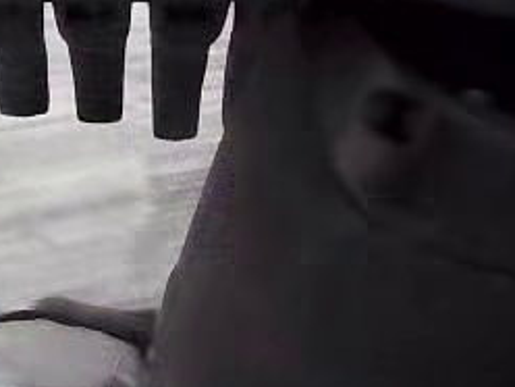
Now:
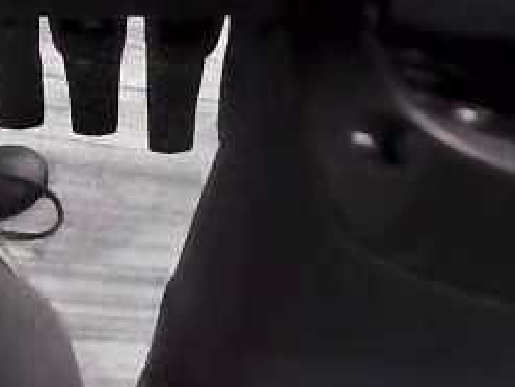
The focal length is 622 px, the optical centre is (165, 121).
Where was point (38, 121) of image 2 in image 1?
on the gripper
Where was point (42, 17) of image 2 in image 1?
on the gripper
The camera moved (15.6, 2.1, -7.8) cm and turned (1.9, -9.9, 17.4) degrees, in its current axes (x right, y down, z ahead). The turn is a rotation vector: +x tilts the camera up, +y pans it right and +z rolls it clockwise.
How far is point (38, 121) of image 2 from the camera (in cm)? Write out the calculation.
In image 1: it moves with the camera, so can't triangulate
Depth by eye ≈ 5.9 cm
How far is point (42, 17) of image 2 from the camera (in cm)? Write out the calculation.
In image 1: it moves with the camera, so can't triangulate
Depth by eye ≈ 6.0 cm
